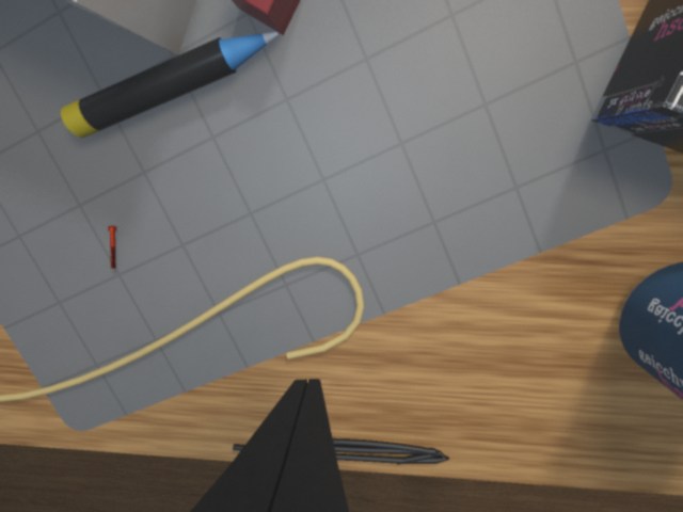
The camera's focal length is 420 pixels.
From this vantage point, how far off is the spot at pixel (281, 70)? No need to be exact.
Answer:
About 22 centimetres from the camera.
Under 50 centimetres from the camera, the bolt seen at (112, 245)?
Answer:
yes
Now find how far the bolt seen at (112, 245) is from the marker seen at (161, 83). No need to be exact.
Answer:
~10 centimetres
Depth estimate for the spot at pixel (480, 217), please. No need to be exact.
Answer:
22 centimetres from the camera.
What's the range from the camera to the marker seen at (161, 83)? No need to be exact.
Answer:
21 centimetres or so.
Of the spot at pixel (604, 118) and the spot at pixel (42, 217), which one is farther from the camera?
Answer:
The spot at pixel (42, 217) is the farther one.
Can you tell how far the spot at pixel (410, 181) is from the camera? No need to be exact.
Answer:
I'd say 22 centimetres.
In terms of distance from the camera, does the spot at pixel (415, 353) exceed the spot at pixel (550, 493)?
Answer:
no
